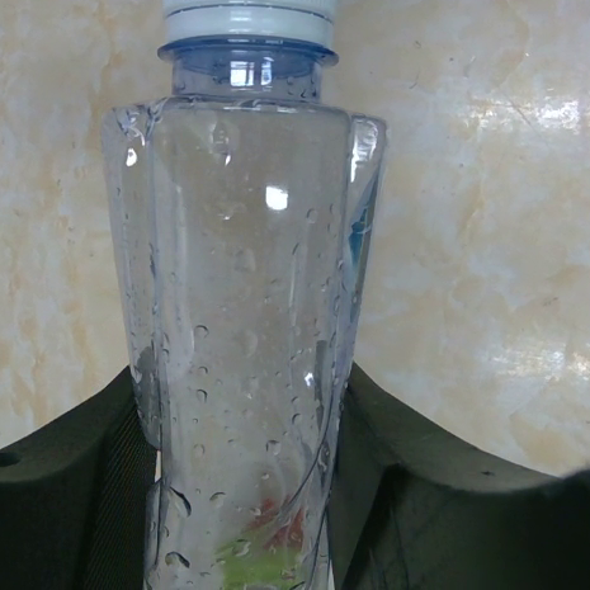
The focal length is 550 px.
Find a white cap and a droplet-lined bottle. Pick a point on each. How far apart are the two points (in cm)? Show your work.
White cap: at (283, 9), depth ≈ 8.7 cm
Droplet-lined bottle: at (242, 164), depth ≈ 8.1 cm
Gap across the image ≈ 2.7 cm
Depth gap = 8.7 - 8.1 = 0.6 cm
Straight-line distance = √(gap across the image² + depth gap²) = √(2.7² + 0.6²) = 2.8 cm
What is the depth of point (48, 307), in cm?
30.2
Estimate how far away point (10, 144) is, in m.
0.32
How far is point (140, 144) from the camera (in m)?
0.09
